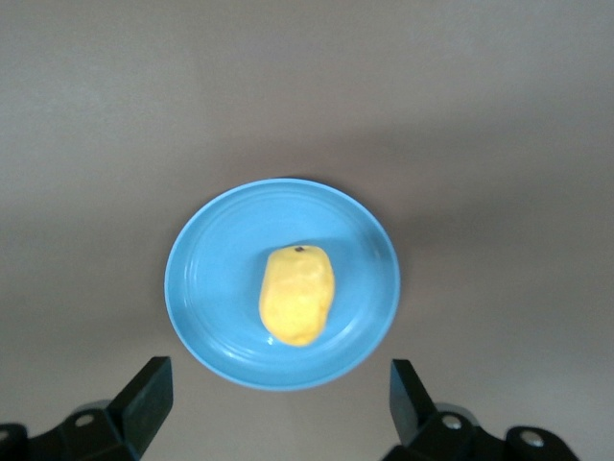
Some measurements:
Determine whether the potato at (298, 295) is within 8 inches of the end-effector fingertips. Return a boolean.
True
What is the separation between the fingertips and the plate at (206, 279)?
17.8 centimeters
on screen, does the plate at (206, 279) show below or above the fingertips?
Above
